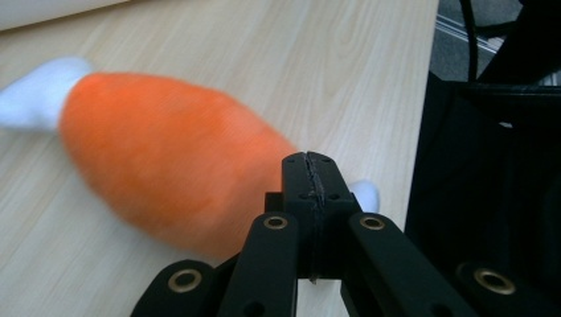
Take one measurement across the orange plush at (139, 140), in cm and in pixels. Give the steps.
Physical size ≈ 6.9 cm
Endpoints: (102, 197), (179, 81)
Size in the image = sqrt((179 - 102)^2 + (197 - 81)^2) = 139 px
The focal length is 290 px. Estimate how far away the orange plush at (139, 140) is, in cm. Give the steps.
Depth = focal length * physical size / size in the image = 290 * 6.9 / 139 = 14.4 cm
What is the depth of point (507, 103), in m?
0.32
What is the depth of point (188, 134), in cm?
13.7
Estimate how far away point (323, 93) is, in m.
0.20
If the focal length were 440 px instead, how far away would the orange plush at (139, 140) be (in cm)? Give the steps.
Depth = focal length * physical size / size in the image = 440 * 6.9 / 139 = 21.8 cm
